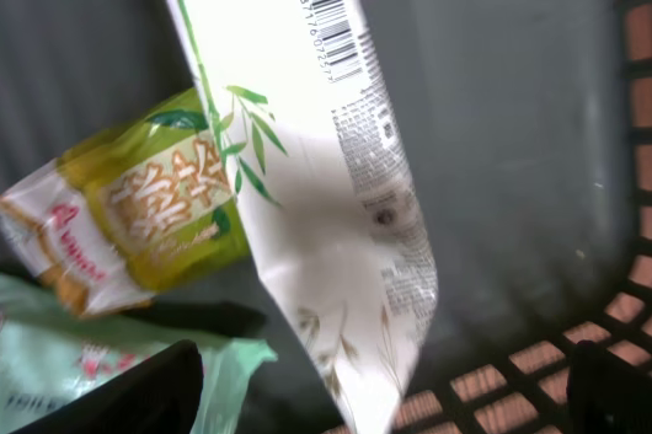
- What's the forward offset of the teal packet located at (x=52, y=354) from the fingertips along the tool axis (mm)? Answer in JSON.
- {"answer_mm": 37}
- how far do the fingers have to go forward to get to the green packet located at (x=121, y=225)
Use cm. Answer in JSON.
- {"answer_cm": 5.1}
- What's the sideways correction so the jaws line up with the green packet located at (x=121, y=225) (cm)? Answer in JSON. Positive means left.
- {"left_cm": 8.8}
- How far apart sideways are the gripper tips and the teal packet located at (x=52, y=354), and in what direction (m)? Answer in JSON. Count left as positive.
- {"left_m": 0.117}
